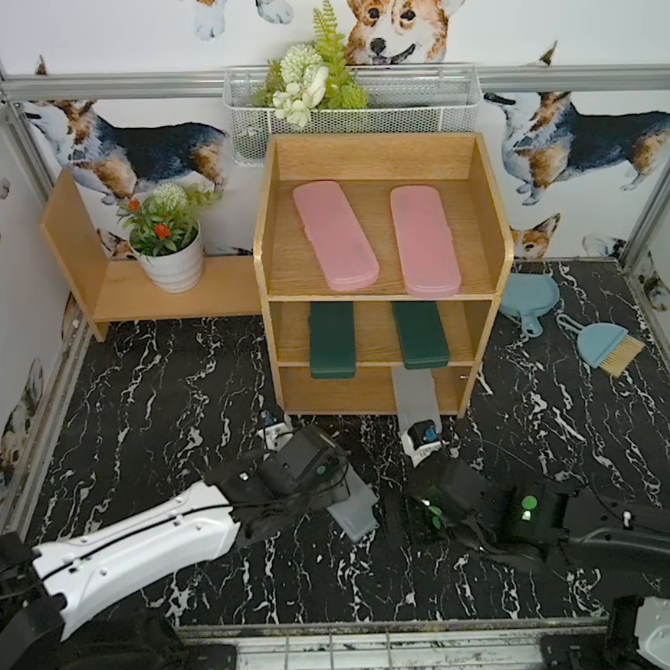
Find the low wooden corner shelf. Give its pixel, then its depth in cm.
(111, 290), 111.7 cm
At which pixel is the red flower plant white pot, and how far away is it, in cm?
(165, 234), 99.5 cm
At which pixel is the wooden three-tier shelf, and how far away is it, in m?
(474, 216), 0.862 m
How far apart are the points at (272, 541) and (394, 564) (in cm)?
18.5
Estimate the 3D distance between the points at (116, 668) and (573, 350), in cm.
89.9
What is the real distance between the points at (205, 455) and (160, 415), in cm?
12.1
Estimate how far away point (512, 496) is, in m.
0.633
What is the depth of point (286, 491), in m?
0.627
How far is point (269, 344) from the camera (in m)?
0.838
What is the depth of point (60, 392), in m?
1.069
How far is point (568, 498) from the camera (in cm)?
57.2
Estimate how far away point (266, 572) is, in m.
0.841
